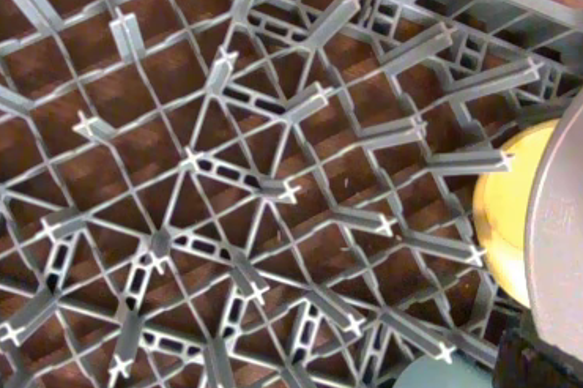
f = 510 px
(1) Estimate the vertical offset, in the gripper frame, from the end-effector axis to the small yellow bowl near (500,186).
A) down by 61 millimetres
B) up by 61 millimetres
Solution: A) down by 61 millimetres
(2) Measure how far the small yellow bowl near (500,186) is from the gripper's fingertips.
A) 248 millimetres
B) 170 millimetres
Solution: A) 248 millimetres
